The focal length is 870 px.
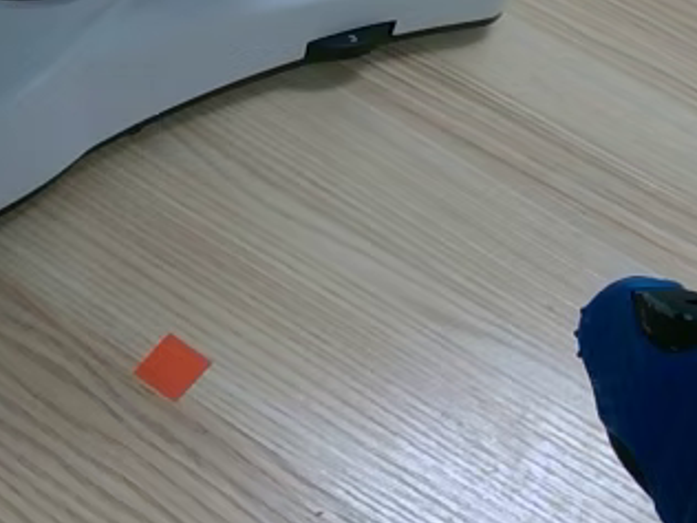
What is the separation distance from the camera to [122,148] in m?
0.343

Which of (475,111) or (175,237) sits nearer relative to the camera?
(175,237)

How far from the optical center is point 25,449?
276 mm

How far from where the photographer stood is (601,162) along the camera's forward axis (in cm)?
38.6

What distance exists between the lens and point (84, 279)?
0.311 metres

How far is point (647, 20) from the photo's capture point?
0.441 metres

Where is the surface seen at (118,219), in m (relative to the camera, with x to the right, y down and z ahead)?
(-0.088, -0.016, 0.326)

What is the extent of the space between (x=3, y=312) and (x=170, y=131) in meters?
0.101

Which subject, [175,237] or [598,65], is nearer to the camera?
[175,237]

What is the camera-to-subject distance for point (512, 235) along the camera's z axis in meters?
0.356

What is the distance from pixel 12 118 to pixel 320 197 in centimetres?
12.3

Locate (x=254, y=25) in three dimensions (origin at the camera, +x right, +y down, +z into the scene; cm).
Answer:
(-3.6, -9.1, 33.4)

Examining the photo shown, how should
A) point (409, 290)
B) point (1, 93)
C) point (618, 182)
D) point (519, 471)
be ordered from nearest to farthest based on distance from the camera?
point (1, 93) → point (519, 471) → point (409, 290) → point (618, 182)

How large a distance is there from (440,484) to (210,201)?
0.452ft

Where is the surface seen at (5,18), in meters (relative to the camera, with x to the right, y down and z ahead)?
(-0.110, -0.078, 0.275)

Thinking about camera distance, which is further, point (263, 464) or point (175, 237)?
point (175, 237)

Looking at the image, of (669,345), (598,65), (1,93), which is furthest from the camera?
(598,65)

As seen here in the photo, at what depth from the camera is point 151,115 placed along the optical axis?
33.7cm

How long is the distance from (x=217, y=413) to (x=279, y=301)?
5.0 centimetres

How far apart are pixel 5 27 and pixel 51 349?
108 mm

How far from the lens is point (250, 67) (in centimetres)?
35.2

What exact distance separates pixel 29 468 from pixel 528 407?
175 millimetres

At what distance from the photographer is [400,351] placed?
1.050ft
